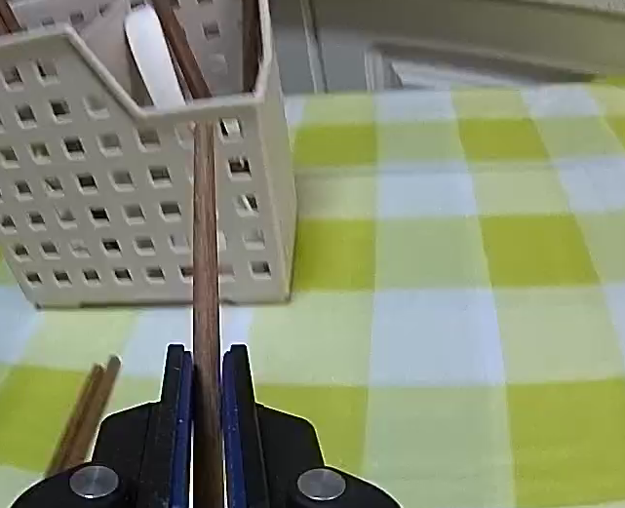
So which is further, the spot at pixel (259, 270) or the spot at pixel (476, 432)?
the spot at pixel (259, 270)
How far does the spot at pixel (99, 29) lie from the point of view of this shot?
~10.1 inches
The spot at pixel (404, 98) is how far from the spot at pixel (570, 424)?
~11.7 inches
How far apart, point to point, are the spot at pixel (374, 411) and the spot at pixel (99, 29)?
~8.3 inches
